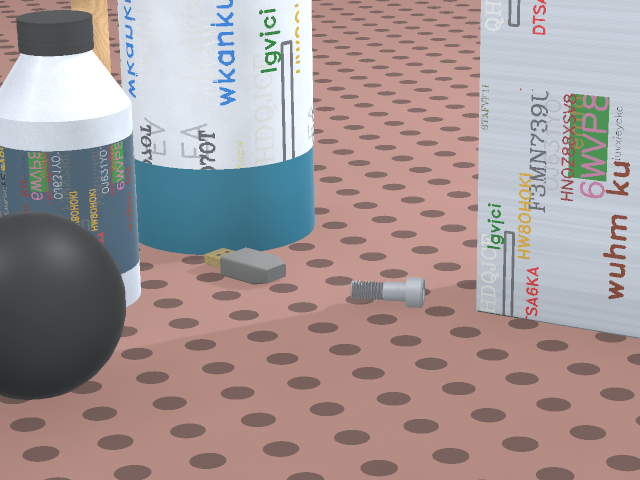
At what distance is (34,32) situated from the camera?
643 millimetres

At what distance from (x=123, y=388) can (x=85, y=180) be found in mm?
96

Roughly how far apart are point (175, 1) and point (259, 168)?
8.3 centimetres

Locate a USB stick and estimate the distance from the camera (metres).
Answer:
(247, 265), 0.699 metres

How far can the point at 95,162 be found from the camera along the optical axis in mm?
649

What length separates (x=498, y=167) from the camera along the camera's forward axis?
2.107 ft

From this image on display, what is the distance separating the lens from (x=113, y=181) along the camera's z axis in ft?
2.16

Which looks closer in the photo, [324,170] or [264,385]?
[264,385]

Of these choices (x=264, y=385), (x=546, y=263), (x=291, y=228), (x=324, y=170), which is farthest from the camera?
(x=324, y=170)

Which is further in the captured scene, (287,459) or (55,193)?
(55,193)

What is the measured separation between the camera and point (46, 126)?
63.9 centimetres

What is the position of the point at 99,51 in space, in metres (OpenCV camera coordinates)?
(-0.121, -0.104, 0.902)

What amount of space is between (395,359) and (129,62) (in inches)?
8.03

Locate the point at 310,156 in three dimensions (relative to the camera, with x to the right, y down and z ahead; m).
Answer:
(-0.004, -0.039, 0.760)

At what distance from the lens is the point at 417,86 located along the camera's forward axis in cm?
106.2

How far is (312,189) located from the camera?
767mm

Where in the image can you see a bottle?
[70, 137]

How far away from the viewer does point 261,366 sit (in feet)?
2.01

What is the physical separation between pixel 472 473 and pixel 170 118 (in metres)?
0.26
